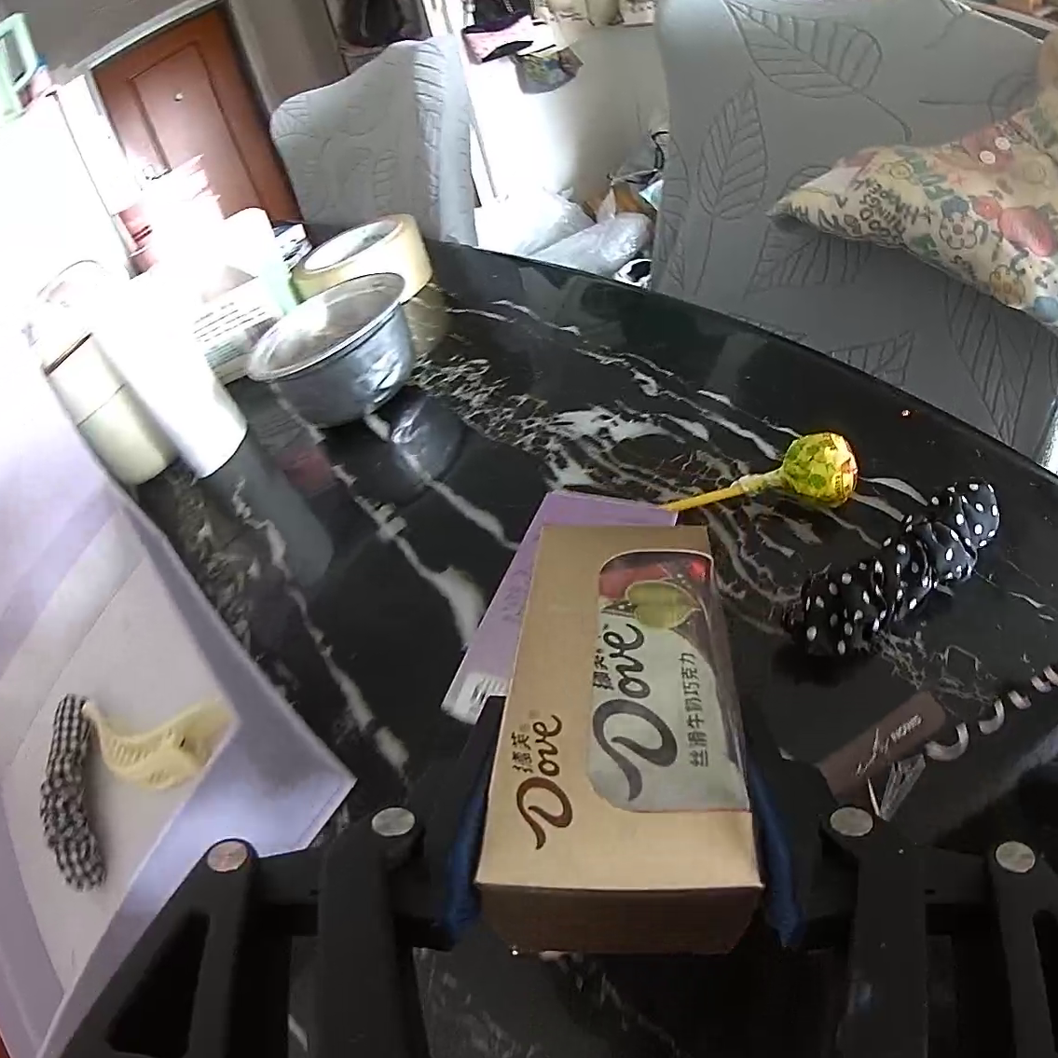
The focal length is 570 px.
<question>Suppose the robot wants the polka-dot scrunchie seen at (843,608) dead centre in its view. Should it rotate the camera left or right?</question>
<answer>right</answer>
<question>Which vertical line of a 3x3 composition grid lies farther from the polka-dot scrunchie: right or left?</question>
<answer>left</answer>
